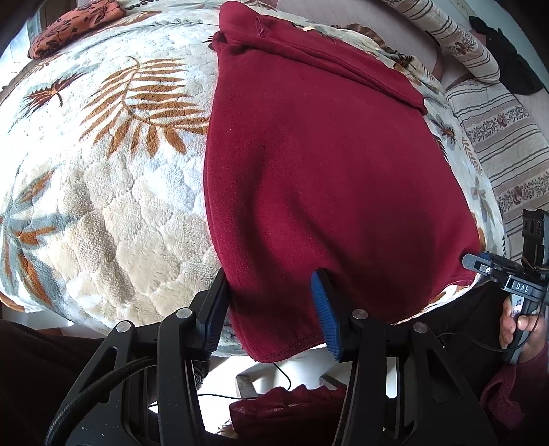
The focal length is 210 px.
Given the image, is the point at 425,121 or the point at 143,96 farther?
the point at 425,121

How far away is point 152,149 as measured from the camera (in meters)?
0.12

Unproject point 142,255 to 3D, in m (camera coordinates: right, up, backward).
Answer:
(-0.075, -0.018, -0.106)

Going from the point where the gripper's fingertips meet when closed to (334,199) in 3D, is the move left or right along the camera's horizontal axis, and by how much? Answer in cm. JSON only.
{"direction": "right", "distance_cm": 4.4}

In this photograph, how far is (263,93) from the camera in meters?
0.16

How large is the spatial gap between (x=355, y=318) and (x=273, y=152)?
11.4 centimetres

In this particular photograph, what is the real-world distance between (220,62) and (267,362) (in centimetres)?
26.2

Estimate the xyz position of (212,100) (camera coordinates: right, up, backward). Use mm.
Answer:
(-50, 106, -153)

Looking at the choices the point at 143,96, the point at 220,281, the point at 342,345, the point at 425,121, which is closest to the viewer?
the point at 342,345

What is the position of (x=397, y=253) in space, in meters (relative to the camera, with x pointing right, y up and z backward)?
(0.100, -0.023, -0.146)

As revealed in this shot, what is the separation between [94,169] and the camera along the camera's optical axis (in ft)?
0.33

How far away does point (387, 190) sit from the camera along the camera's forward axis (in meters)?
0.16

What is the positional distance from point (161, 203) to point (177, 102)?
91mm

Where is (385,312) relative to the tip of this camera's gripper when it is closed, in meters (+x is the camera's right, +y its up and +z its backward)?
(0.085, -0.031, -0.001)

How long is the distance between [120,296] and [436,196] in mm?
305

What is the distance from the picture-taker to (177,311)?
75mm

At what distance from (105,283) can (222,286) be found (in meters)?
0.08

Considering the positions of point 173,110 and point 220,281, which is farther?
point 173,110

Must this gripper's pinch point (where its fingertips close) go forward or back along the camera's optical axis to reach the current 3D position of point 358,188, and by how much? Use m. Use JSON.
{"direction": "forward", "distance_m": 0.022}

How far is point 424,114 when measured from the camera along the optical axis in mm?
299

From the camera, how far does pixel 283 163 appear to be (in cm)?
13.9

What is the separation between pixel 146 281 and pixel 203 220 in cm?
5.1

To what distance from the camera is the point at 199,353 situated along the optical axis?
6.3cm

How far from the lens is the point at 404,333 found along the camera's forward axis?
0.06m

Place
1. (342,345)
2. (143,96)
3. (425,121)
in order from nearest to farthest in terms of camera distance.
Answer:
(342,345) < (143,96) < (425,121)

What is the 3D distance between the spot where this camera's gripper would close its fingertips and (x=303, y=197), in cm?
5.6
